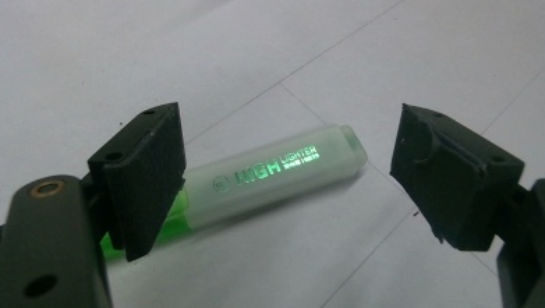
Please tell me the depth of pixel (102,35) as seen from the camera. ~179 mm.
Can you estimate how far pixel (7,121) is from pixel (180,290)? ~123 mm.
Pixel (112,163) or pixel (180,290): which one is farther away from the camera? Pixel (180,290).
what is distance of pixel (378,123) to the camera ~155 mm.
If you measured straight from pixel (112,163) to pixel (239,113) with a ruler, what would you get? ~90 mm.
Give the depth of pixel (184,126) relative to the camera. ~151 mm.
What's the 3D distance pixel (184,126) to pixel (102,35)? ~86 mm.
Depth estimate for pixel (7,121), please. ~148 mm.
